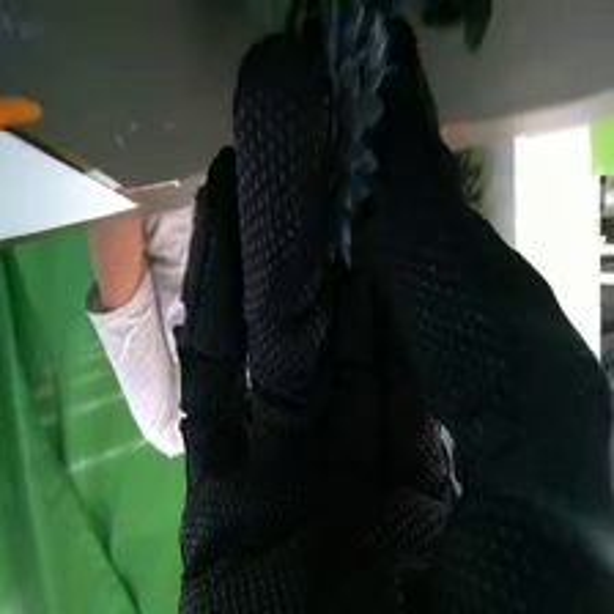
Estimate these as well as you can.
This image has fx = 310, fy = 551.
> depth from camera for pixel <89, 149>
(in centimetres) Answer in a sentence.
Looking through the camera, pixel <89, 149> is about 13.1 centimetres away.
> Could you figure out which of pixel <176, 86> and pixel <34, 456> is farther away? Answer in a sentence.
Checking pixel <176, 86> against pixel <34, 456>, the farther from the camera turns out to be pixel <34, 456>.
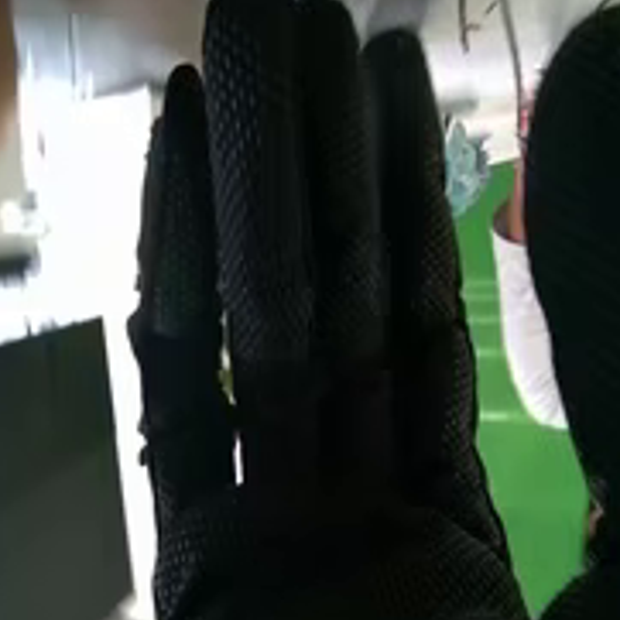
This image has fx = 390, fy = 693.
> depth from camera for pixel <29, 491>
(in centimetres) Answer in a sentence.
Looking through the camera, pixel <29, 491> is about 70.1 centimetres away.
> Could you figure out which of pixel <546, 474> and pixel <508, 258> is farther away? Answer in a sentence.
Checking pixel <546, 474> against pixel <508, 258>, the farther from the camera turns out to be pixel <546, 474>.
